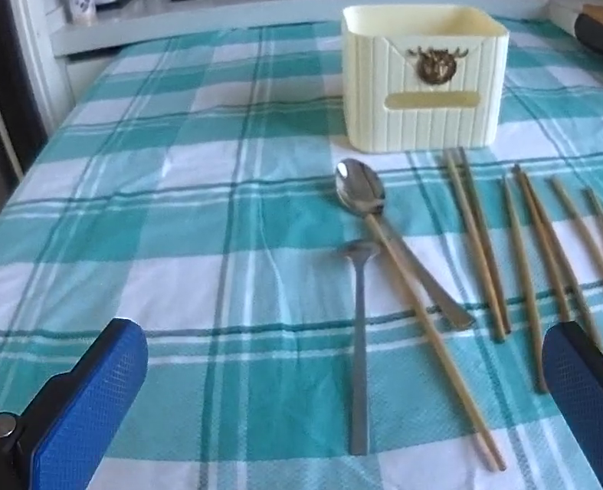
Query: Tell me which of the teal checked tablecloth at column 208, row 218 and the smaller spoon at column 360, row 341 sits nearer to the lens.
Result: the smaller spoon
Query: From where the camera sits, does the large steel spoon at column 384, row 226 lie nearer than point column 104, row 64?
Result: yes
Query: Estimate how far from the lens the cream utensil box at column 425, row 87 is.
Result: about 0.424 m
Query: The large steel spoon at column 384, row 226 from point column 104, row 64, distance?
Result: about 0.748 m
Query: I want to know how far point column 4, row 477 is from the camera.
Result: about 0.060 m
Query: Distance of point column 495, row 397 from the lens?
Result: about 0.261 m
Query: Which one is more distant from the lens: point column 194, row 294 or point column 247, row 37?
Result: point column 247, row 37
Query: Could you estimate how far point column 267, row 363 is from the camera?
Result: about 0.298 m
